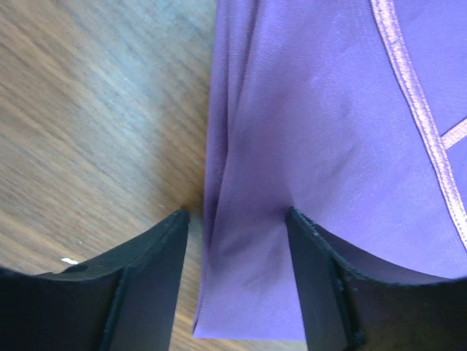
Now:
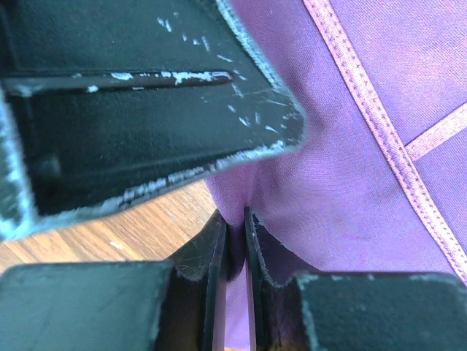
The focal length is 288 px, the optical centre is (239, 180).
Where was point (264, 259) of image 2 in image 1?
on the gripper
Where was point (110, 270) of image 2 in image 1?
on the gripper
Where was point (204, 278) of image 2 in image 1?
on the gripper
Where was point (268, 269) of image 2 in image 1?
on the gripper
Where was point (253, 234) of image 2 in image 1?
on the gripper
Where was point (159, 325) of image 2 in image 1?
on the gripper
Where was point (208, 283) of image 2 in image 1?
on the gripper
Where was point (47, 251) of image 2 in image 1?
out of view
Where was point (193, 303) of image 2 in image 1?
on the gripper
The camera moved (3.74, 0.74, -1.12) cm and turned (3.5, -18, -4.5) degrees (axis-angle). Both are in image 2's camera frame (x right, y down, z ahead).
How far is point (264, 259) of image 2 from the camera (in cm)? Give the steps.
In image 1: it moves with the camera, so can't triangulate
Depth by eye ≈ 8.2 cm
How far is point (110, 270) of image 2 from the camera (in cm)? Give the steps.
In image 1: it moves with the camera, so can't triangulate
Depth by eye ≈ 3.4 cm
